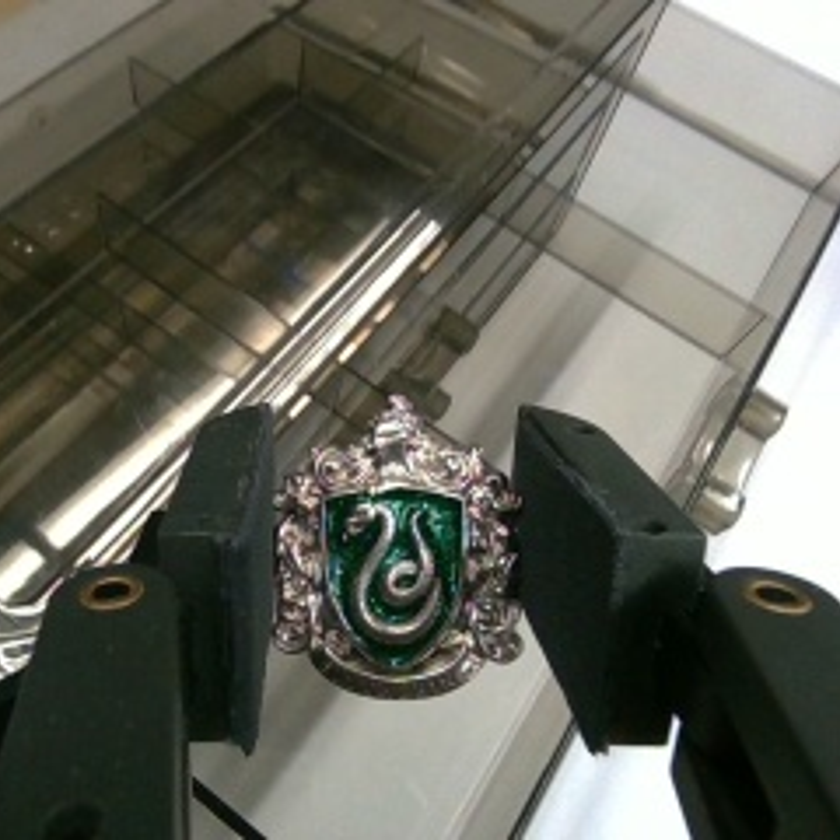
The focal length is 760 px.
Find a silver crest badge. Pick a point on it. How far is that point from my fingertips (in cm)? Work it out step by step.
Where the fingertips would meet: pixel (394, 470), depth ≈ 11.4 cm
Silver crest badge: pixel (397, 610), depth ≈ 8.4 cm
Forward = object depth - fingertip depth = 8.4 - 11.4 = -3.0 cm
Right of the fingertips ≈ -0.2 cm
Down from the fingertips ≈ 1.4 cm
Distance = √(forward² + right² + down²) = √((-3.0)² + (-0.2)² + 1.4²) = 3.3 cm
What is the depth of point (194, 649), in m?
0.075
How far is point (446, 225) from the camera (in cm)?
15.5
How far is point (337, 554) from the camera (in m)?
0.085
